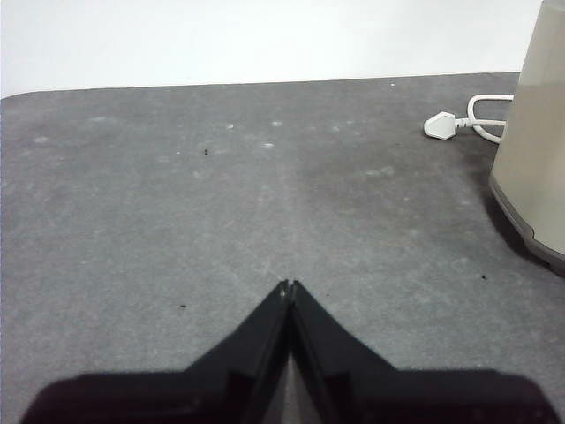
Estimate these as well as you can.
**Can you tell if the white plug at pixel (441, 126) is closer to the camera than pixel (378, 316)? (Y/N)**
N

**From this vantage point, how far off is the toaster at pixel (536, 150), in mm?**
291 mm

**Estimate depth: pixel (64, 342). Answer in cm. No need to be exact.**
24 cm

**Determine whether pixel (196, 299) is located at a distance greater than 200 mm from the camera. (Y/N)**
Y

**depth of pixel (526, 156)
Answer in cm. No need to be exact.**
30 cm

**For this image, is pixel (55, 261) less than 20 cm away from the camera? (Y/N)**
N

